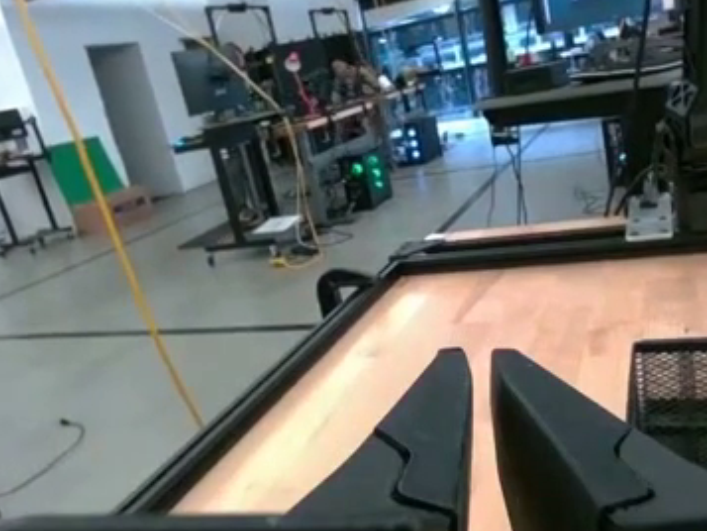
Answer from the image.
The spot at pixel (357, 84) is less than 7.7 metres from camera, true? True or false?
true
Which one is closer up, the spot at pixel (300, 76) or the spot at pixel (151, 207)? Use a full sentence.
Weighing the spot at pixel (300, 76) against the spot at pixel (151, 207) for camera distance, the nearer is the spot at pixel (300, 76).
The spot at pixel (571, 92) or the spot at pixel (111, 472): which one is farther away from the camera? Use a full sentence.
Of the spot at pixel (571, 92) and the spot at pixel (111, 472), the one with the larger depth is the spot at pixel (111, 472).
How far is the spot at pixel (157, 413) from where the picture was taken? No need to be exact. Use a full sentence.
The estimated depth of the spot at pixel (157, 413) from the camera is 2.7 metres.
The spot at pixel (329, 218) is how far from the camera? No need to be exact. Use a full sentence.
Seen from the camera, the spot at pixel (329, 218) lies at a depth of 5.0 metres.
